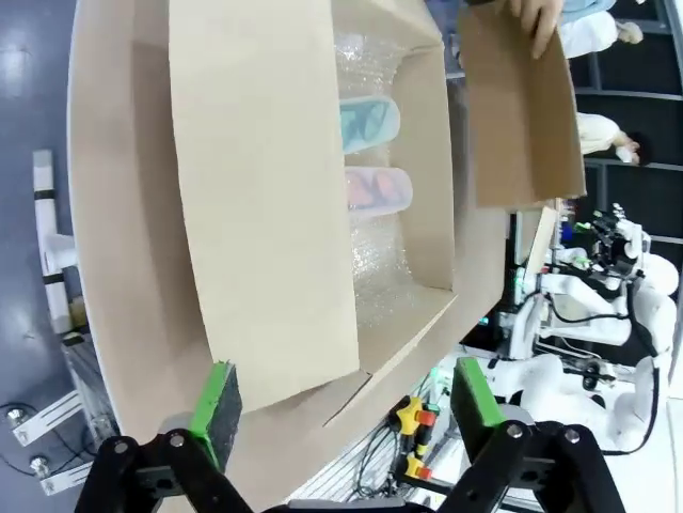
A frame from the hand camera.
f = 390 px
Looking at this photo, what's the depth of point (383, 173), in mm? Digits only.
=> 491
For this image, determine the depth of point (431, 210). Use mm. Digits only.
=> 513
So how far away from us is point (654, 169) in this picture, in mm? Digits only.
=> 3458
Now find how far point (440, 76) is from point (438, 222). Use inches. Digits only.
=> 8.0
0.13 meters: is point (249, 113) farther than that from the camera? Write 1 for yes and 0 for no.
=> 1
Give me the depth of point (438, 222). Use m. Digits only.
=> 0.519
